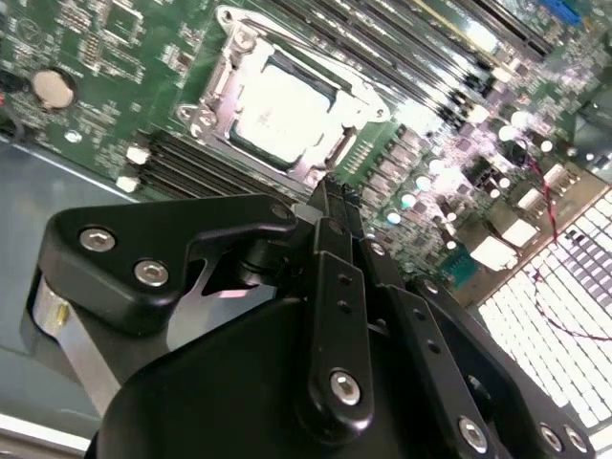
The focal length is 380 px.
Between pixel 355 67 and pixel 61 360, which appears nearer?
pixel 61 360

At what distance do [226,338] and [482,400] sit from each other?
6.6cm

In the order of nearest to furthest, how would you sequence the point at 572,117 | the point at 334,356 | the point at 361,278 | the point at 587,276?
the point at 334,356, the point at 361,278, the point at 587,276, the point at 572,117

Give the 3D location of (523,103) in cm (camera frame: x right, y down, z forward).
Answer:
(12.1, -6.9, 20.8)

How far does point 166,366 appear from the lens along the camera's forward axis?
0.060m

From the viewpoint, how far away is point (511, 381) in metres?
0.088

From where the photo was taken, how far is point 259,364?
0.223 feet

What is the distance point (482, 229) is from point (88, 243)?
0.724ft

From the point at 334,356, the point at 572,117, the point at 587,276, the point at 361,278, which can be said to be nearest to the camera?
the point at 334,356

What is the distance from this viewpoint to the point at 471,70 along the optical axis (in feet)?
0.641

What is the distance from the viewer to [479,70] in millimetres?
194

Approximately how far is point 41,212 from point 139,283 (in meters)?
0.165

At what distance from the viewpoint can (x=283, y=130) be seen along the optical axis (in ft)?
0.687

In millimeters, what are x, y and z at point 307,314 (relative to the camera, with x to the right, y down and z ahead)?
(1, 19, 81)

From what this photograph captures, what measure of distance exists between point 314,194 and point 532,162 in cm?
13.2

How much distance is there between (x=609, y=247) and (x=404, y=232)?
108 millimetres

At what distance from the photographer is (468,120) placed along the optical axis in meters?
0.198

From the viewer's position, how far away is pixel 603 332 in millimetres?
168

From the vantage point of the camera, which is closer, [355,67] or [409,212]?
[355,67]

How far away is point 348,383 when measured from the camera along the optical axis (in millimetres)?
64

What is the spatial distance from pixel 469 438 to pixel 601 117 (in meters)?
0.210

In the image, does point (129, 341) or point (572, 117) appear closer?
point (129, 341)

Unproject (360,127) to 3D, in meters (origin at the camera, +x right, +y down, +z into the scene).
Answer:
(0.031, -0.056, 0.212)
